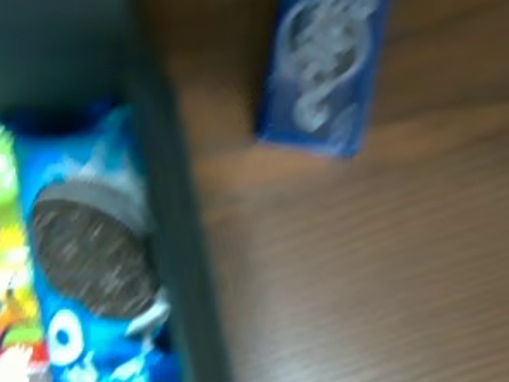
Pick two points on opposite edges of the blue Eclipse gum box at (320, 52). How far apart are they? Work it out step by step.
Actual span: about 3.7 cm
Edges: (274, 44), (377, 63)
Span in the image = sqrt((377 - 274)^2 + (63 - 44)^2) = 105 px
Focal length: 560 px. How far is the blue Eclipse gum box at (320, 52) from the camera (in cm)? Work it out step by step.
Depth = focal length * actual span / span in the image = 560 * 3.7 / 105 = 19.7 cm
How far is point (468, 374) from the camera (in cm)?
23.9
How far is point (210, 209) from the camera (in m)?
0.220
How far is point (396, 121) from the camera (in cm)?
22.5
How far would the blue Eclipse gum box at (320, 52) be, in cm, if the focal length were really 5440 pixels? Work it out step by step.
Depth = focal length * actual span / span in the image = 5440 * 3.7 / 105 = 191.7 cm
